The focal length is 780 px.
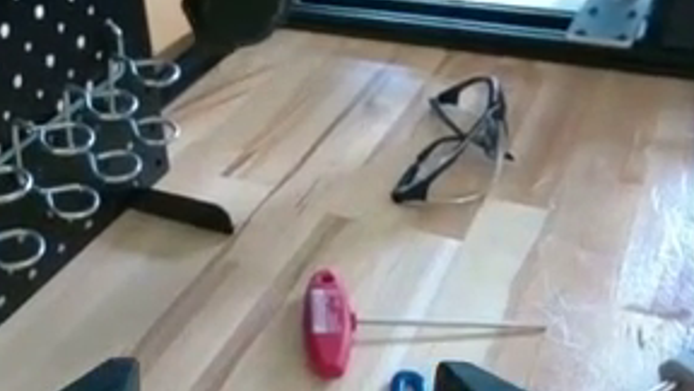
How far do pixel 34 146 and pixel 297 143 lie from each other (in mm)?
244

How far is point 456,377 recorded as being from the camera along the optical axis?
101 millimetres

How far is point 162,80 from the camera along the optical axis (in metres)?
0.402

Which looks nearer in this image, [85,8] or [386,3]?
[85,8]

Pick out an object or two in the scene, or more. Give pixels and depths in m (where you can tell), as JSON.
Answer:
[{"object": "red T-shaped key", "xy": [333, 324], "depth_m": 0.405}, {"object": "wire rings", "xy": [56, 146]}]

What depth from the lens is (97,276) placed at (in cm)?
45.4

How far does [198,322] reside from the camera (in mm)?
424

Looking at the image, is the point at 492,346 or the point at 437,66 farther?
the point at 437,66

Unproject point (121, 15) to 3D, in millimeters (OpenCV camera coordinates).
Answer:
(-127, -101, 431)

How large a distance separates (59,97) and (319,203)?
19.5cm

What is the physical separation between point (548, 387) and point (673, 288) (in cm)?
11.1

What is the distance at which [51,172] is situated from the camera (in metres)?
0.391

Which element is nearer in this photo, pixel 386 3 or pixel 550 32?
pixel 550 32

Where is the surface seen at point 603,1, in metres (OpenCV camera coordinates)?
(0.219, -0.168, 0.753)

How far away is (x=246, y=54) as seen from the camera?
73.5 centimetres

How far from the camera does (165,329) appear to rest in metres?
0.417

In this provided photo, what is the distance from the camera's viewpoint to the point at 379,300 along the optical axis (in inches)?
17.44

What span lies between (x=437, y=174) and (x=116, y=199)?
206 millimetres
